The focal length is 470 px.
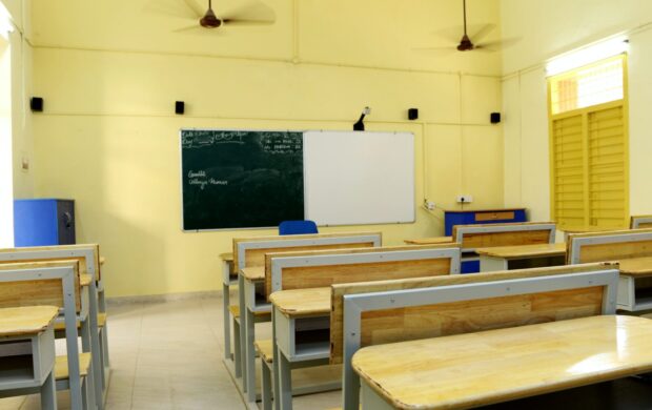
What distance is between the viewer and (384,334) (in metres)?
1.23

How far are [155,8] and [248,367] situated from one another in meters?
4.58

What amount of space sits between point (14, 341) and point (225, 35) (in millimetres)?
4831

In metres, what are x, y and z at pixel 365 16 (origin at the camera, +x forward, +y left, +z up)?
(6.41, -0.54, 2.56)

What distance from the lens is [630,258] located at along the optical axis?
2793 millimetres

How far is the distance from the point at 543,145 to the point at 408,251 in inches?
200

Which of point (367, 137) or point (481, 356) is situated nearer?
point (481, 356)

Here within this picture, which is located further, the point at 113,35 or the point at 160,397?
the point at 113,35

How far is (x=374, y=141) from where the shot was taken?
20.9 ft

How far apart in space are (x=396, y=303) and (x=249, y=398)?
71.8 inches

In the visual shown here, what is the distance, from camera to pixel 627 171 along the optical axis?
5234mm

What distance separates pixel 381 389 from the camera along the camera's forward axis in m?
0.90

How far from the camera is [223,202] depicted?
574cm

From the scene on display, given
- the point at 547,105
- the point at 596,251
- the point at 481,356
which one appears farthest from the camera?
the point at 547,105

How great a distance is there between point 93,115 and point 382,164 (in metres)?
3.60

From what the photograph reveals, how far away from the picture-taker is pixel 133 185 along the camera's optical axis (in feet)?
18.0

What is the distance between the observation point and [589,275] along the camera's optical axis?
142cm

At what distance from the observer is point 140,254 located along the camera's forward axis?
217 inches

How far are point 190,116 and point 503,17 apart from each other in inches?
188

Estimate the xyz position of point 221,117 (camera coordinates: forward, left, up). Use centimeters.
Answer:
(576, 128, 107)

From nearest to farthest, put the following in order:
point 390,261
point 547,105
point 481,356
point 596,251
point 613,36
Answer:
point 481,356 < point 390,261 < point 596,251 < point 613,36 < point 547,105

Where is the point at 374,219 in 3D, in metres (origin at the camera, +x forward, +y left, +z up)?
(6.36, -0.66, -0.19)

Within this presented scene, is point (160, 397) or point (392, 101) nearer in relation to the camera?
point (160, 397)
